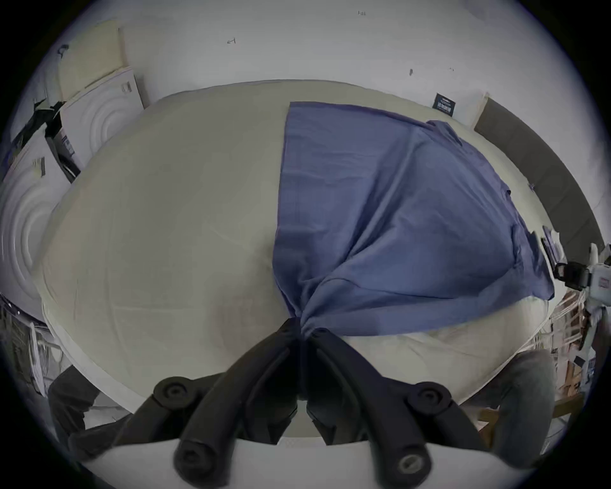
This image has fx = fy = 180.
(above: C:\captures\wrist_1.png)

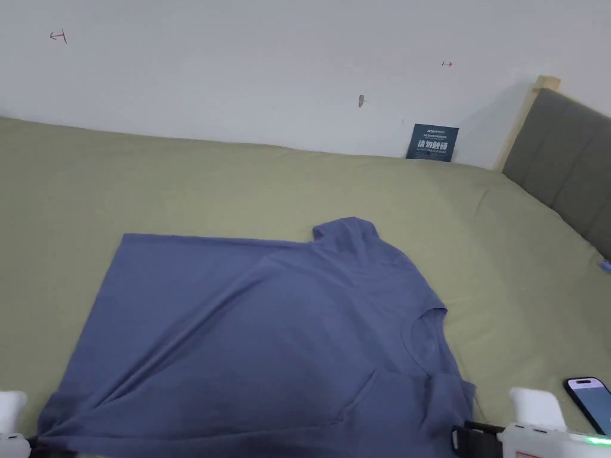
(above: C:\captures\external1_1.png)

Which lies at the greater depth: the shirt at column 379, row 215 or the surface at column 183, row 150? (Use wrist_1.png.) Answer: The surface at column 183, row 150
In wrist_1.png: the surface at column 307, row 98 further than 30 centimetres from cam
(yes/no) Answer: Yes
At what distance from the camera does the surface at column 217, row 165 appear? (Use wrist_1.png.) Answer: 22.9 centimetres
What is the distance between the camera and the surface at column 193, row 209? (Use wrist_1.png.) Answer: 19.2 centimetres
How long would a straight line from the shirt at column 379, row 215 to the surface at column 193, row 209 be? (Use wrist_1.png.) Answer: 22.9 centimetres
